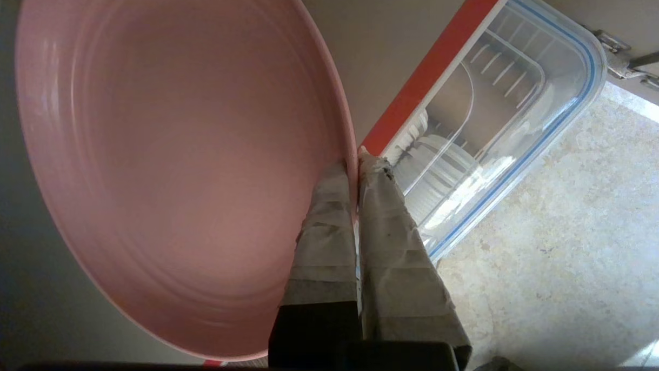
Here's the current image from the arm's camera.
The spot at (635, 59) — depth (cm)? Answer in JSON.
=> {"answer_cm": 33.9}
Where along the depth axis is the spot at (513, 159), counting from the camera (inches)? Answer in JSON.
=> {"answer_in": 11.8}
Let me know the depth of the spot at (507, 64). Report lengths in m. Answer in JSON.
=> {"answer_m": 0.299}
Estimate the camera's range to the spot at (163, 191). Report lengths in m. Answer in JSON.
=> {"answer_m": 0.175}
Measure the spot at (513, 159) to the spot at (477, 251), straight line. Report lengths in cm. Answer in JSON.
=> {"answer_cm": 36.3}
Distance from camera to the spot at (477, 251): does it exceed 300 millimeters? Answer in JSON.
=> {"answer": true}
